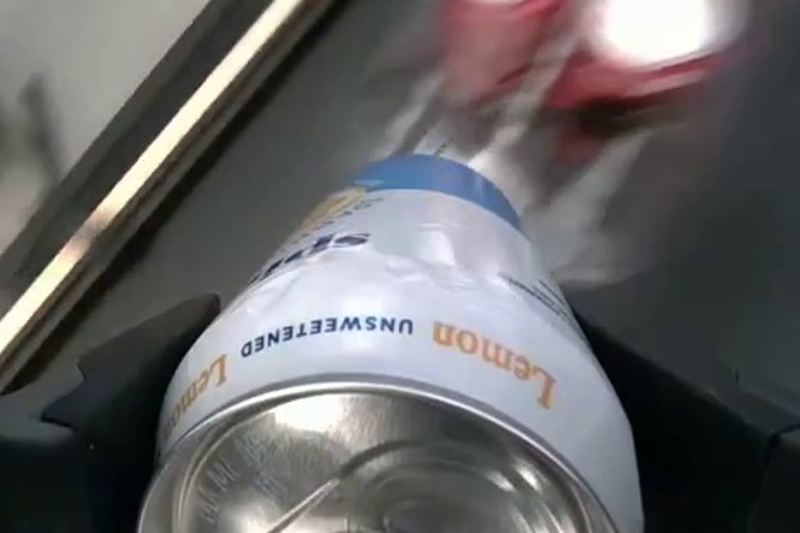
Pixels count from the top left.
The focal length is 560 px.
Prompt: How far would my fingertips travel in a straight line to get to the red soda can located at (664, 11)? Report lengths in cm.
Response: 24.3

